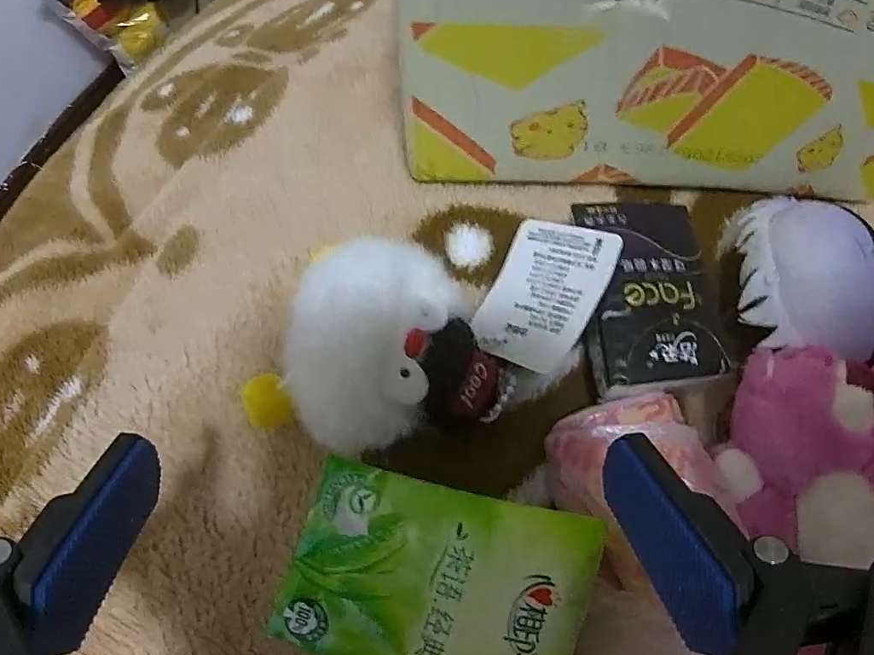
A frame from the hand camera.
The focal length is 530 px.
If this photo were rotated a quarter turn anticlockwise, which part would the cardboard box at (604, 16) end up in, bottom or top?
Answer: top
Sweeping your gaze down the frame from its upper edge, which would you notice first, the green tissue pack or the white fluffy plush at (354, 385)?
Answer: the white fluffy plush
